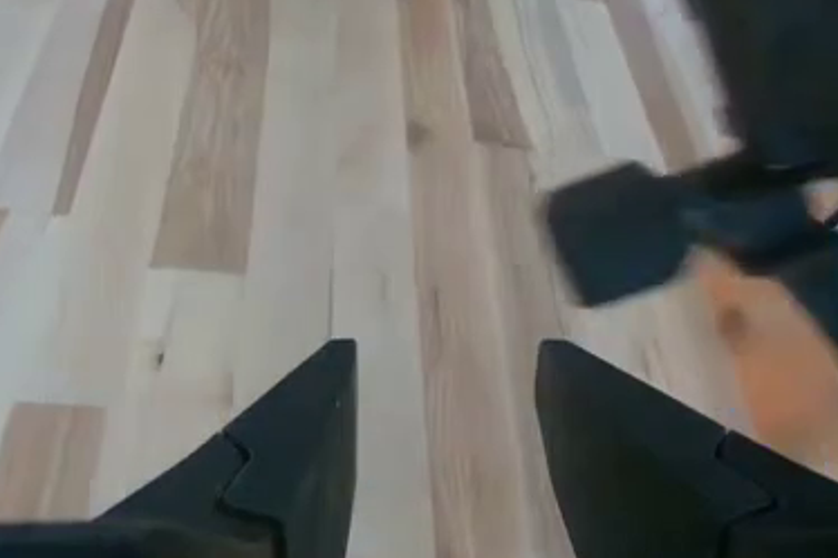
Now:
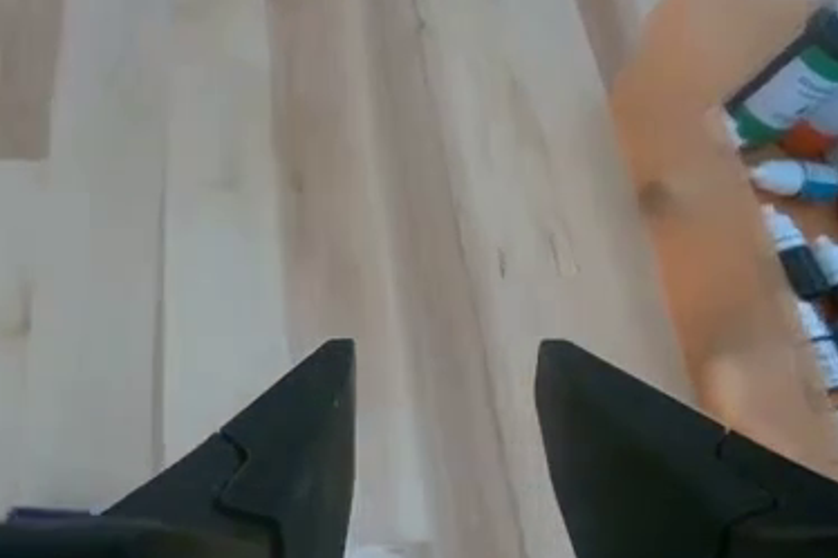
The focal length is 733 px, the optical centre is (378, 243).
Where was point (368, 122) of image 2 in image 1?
[489, 253]
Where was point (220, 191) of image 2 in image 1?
[373, 303]
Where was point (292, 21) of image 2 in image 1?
[428, 172]
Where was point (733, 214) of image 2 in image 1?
[805, 339]
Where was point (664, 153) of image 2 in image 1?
[742, 286]
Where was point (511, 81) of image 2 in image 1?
hidden
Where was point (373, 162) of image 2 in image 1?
[493, 285]
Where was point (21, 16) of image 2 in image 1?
[227, 166]
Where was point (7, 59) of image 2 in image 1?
[218, 198]
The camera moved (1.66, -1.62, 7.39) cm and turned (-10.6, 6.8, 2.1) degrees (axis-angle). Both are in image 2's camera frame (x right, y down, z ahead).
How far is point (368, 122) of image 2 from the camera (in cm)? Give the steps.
Match in image 1: (489, 253)
Lens distortion: small
With the camera's turn undone = (489, 253) rotated by (10.6, -6.8, -2.1) degrees = (400, 114)
Disparity in x = 400 - 368 = 32 px
Pixels from centre = 400 - 378 = 22 px
Depth = (focal length * move right - pixels from centre * move ahead) / disparity = (733 * 1.66 - 22 * 7.39) / 32 = (1216.78 - 162.58) / 32 = 1054.2 / 32 = 32.9 cm
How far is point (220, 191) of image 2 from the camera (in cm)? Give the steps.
Match in image 1: (373, 303)
Lens distortion: small
With the camera's turn undone = (373, 303) rotated by (10.6, -6.8, -2.1) degrees = (285, 169)
Disparity in x = 285 - 220 = 65 px
Pixels from centre = 285 - 378 = -93 px
Depth = (focal length * move right - pixels from centre * move ahead) / disparity = (733 * 1.66 - (-93) * 7.39) / 65 = (1216.78 - (-687.27)) / 65 = 1904.05 / 65 = 29.3 cm
